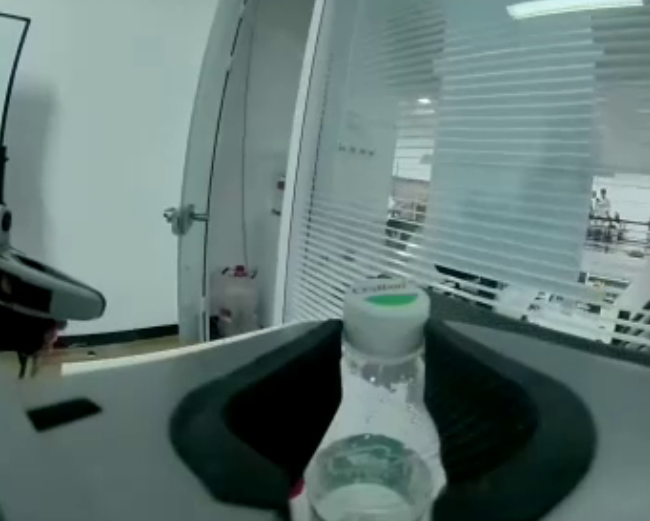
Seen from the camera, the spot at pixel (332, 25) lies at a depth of 28.1 inches.
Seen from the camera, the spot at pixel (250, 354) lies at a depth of 3.5 inches.
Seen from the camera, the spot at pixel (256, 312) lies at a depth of 85.2 inches.
